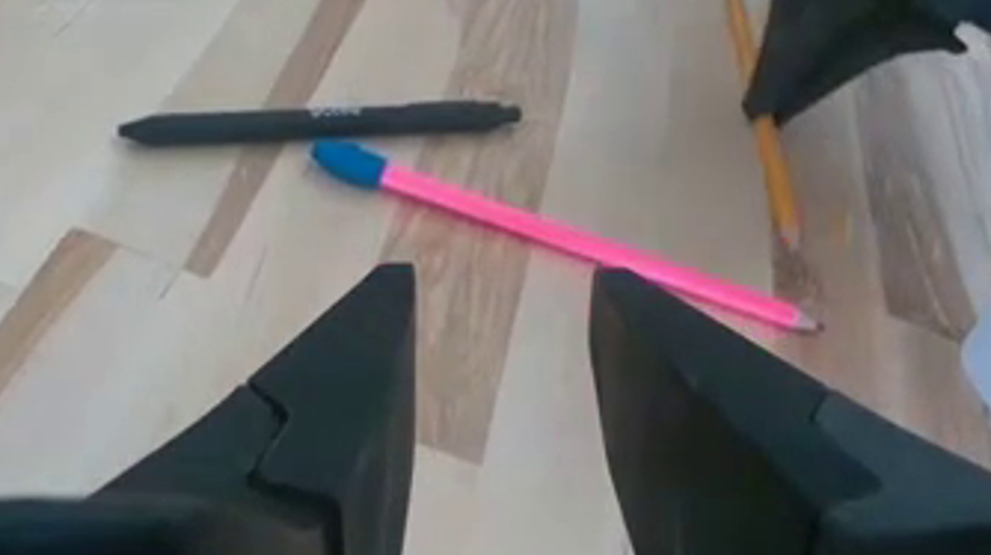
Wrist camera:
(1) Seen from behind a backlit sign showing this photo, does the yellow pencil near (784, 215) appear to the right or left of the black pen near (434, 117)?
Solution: left
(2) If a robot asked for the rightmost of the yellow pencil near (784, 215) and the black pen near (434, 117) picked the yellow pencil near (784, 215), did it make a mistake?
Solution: no
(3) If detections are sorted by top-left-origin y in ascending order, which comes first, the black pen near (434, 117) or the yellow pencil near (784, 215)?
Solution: the black pen
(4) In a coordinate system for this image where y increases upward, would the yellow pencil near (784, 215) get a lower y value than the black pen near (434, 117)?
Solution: yes
